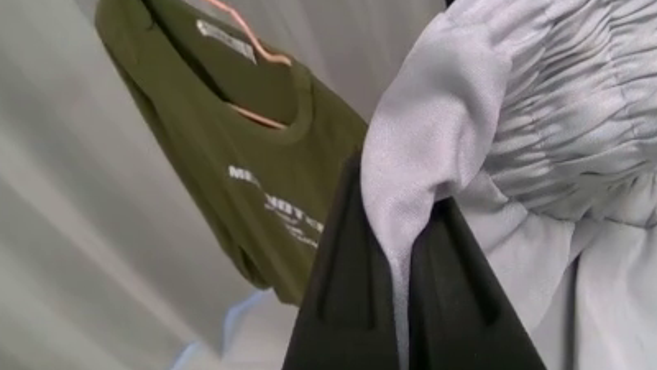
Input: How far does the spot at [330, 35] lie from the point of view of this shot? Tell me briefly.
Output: Somewhere near 1253 mm.
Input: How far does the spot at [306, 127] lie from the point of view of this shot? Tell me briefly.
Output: Somewhere near 504 mm.
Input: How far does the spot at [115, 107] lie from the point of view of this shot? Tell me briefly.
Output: Somewhere near 1046 mm.
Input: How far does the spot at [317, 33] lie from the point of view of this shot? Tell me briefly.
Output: Somewhere near 1228 mm.
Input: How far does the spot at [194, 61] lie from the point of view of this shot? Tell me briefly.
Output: Somewhere near 506 mm.
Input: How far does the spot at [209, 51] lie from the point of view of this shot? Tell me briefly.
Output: Somewhere near 484 mm.
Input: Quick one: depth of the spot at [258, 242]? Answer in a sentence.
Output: That's 651 mm.
